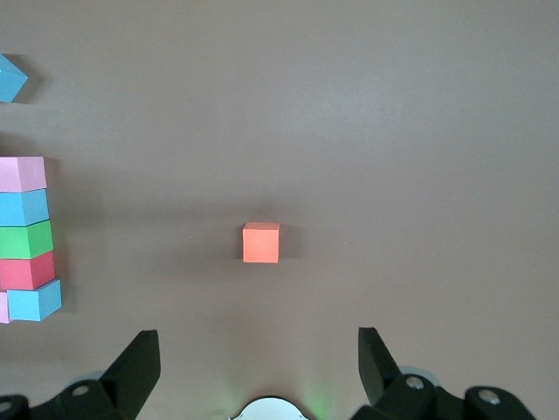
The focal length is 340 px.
Is pixel (31, 22) nearer than 1000 mm to the camera or not? (Y/N)
Answer:
Y.
Let me know the depth of pixel (150, 67).
Answer:
Approx. 599 mm.
From the camera's point of view, is pixel (522, 387) or pixel (68, 51) farther away?
Answer:
Pixel (522, 387).
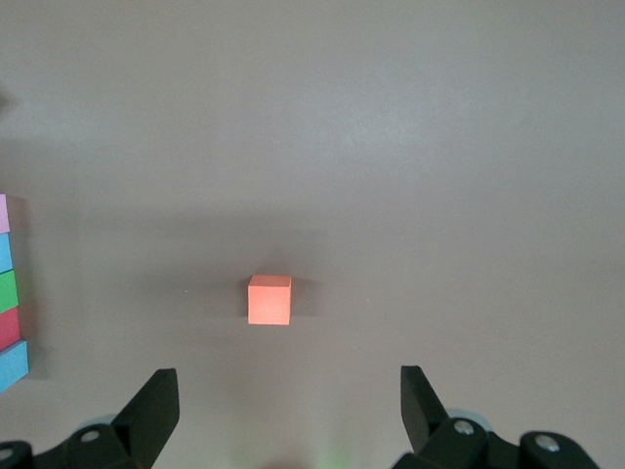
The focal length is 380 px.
Is pixel (550, 400) nearer than 500 mm to the camera or not? (Y/N)
Answer:
N.
Let me know the depth of pixel (520, 180).
Answer:
Approx. 593 mm.
From the camera's point of view, is pixel (578, 433) or pixel (110, 453) farther away?
Answer:
Pixel (578, 433).
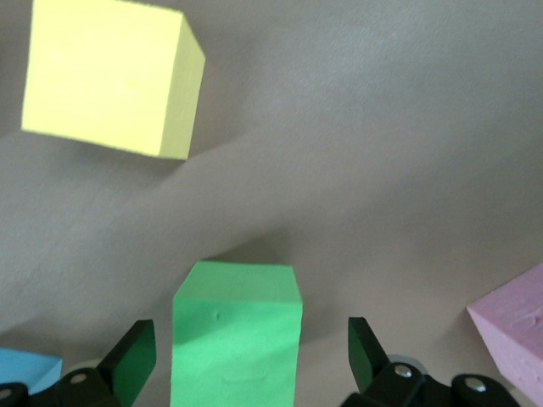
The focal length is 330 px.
Is pixel (220, 32) nearer than 80 mm to the camera or not? (Y/N)
Answer:
N.
Let me know the depth of pixel (76, 220).
Answer:
Approx. 205 mm.
